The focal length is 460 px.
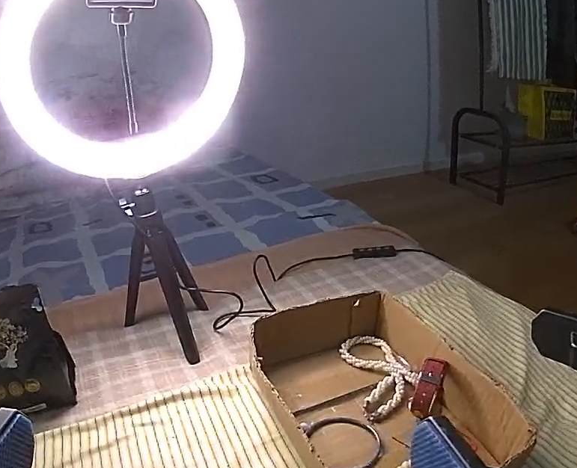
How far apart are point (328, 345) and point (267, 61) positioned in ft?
5.121

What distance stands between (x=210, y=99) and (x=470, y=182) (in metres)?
1.982

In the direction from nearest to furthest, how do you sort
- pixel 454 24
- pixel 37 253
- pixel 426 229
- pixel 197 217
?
pixel 37 253
pixel 197 217
pixel 426 229
pixel 454 24

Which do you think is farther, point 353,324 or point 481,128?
point 481,128

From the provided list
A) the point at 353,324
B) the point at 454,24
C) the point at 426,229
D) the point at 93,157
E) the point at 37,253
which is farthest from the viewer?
the point at 454,24

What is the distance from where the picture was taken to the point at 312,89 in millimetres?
1954

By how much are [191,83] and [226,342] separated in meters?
0.303

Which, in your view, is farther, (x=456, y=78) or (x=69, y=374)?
(x=456, y=78)

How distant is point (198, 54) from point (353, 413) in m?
0.396

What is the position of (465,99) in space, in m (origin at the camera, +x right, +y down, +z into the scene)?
(0.993, -0.758, 2.366)

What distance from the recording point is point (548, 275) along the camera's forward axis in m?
1.356

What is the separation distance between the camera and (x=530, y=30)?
6.212 feet

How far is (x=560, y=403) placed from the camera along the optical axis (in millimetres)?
412

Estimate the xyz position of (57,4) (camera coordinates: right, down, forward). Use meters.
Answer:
(-0.211, -0.231, 0.368)

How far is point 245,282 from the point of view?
0.675 m

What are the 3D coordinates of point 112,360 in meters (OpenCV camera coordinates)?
(-0.208, 0.150, 0.508)

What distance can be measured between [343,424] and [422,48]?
7.110 feet

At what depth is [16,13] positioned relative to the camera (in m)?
0.332

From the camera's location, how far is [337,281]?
2.201 ft

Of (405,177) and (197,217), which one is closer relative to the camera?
(197,217)

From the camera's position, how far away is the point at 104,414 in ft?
1.392

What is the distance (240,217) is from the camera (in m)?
0.967

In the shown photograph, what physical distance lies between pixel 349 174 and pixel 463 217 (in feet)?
1.998
